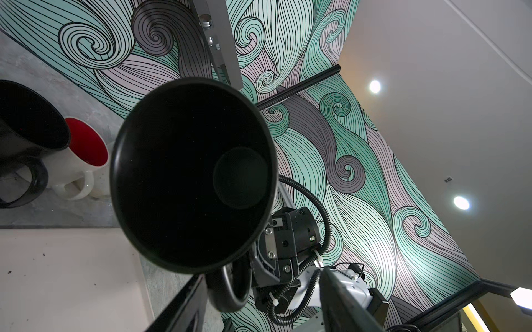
1. The mug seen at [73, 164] would end up on which side, left or right, if the picture were turned through 180°?
[A] right
[B] left
A
2. Suppose a half-photo thumbnail must exclude the mug. Which half, left or right, should it show?
[A] right
[B] left
A
